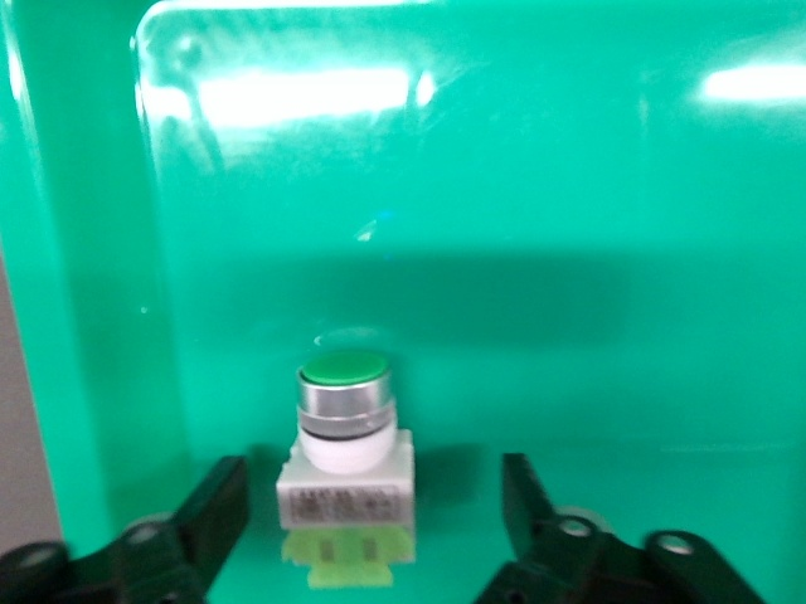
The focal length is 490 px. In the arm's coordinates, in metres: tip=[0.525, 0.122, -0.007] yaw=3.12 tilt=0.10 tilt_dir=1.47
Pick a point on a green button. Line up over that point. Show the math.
Green button: at (354, 368)
Spot straight below the gripper: (376, 491)
Error right in the picture ≈ -0.004 m
Error up in the picture ≈ 0.049 m
Picture right, in the arm's axes = (cos(yaw), sin(yaw)) = (cos(3.12), sin(3.12)) = (-1.000, 0.022)
Picture up, in the arm's axes = (-sin(yaw), cos(yaw)) = (-0.022, -1.000)
Move = error right × picture right + error up × picture up = -0.004 × (-1.000, 0.022) + 0.049 × (-0.022, -1.000) = (0.003, -0.049) m
Goal = tip + move = (0.525, 0.122) + (0.003, -0.049) = (0.528, 0.073) m
Distance to move = √(0.003² + (-0.049)²) = 0.049 m
Already lined up (within 0.02 m)? 0.049 ≥ 0.02, so no
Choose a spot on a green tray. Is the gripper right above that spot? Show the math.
Green tray: at (535, 201)
Spot straight below the gripper: (376, 491)
Error right in the picture ≈ 0.049 m
Error up in the picture ≈ 0.095 m
Picture right, in the arm's axes = (cos(yaw), sin(yaw)) = (cos(3.12), sin(3.12)) = (-1.000, 0.022)
Picture up, in the arm's axes = (-sin(yaw), cos(yaw)) = (-0.022, -1.000)
Move = error right × picture right + error up × picture up = 0.049 × (-1.000, 0.022) + 0.095 × (-0.022, -1.000) = (-0.051, -0.094) m
Goal = tip + move = (0.525, 0.122) + (-0.051, -0.094) = (0.474, 0.028) m
Distance to move = √((-0.051)² + (-0.094)²) = 0.107 m
Lined up (within 0.02 m)? 0.107 ≥ 0.02, so no
